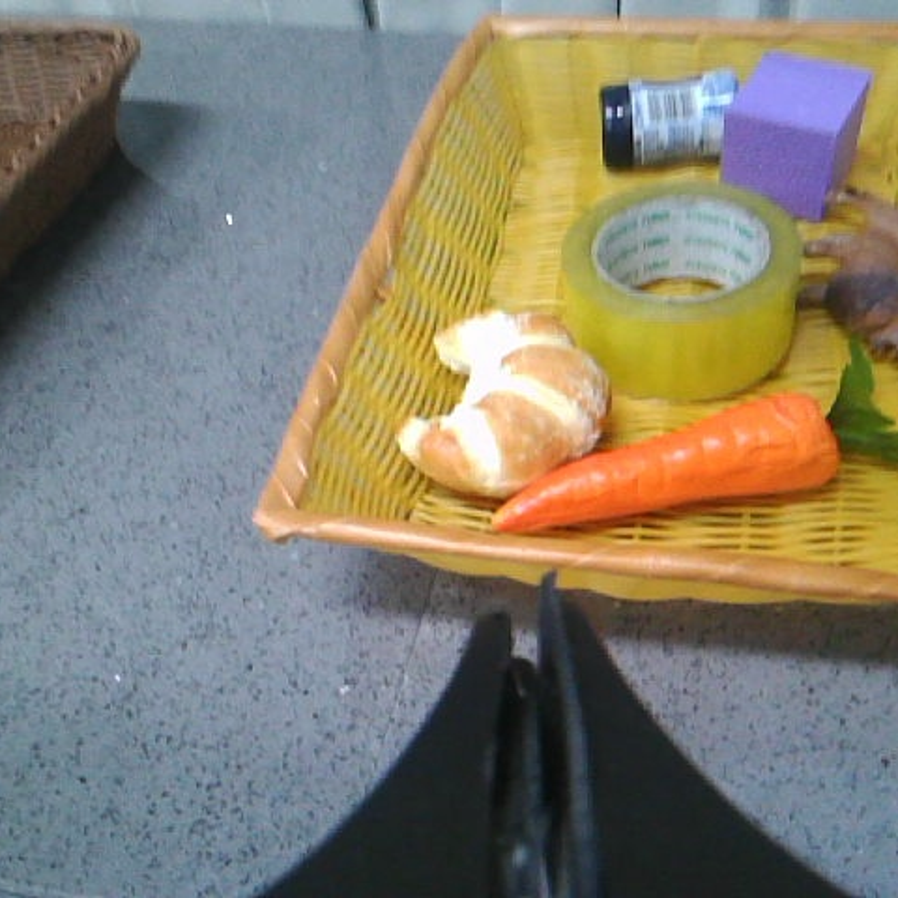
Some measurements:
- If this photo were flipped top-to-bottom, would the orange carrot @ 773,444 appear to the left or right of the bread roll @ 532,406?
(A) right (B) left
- A
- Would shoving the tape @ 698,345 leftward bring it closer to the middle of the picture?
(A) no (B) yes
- B
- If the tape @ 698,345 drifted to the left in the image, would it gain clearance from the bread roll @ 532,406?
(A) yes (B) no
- B
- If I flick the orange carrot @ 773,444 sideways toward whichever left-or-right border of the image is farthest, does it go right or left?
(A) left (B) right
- A
